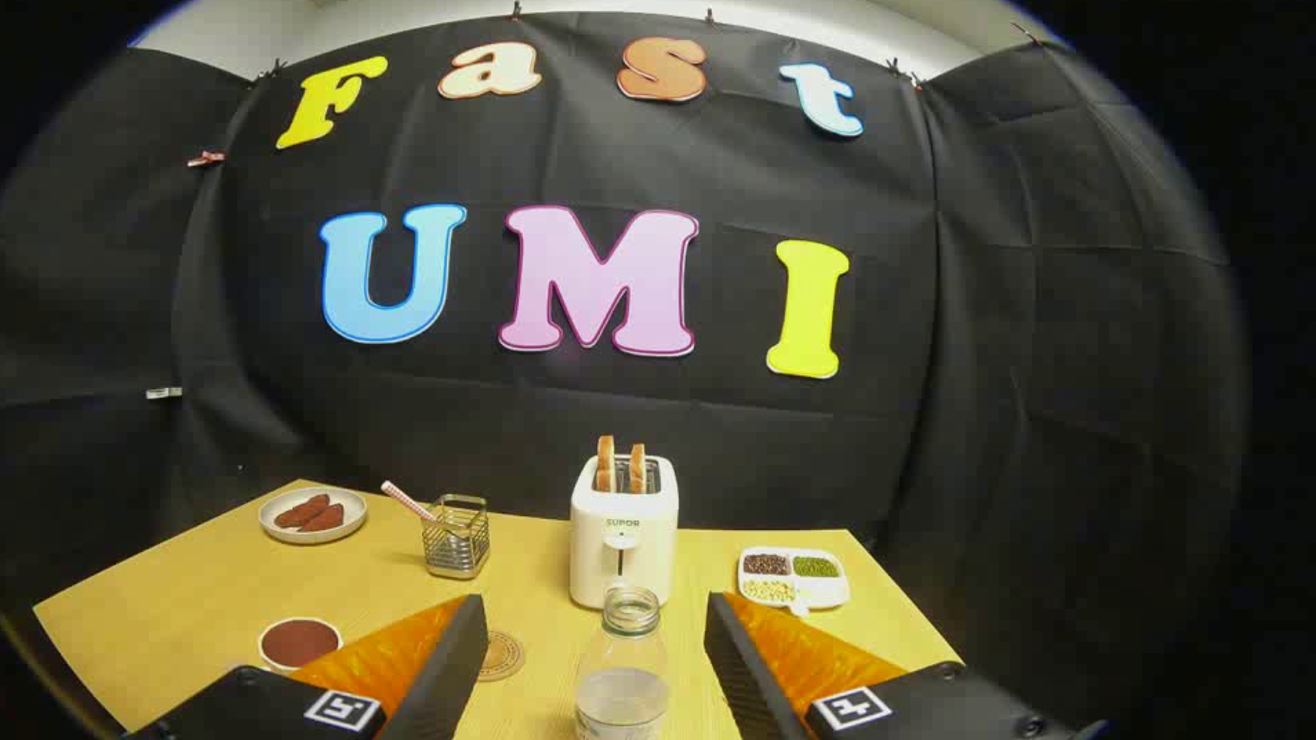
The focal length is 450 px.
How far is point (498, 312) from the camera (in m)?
0.81
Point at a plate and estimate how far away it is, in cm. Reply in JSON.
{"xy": [305, 493], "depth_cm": 72.3}
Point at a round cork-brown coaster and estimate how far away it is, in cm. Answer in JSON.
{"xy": [501, 663], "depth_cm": 37.7}
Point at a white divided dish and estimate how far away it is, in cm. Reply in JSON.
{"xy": [820, 594], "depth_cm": 50.2}
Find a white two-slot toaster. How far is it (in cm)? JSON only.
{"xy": [624, 521], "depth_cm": 47.5}
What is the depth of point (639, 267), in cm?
78.1
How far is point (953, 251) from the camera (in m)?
0.70
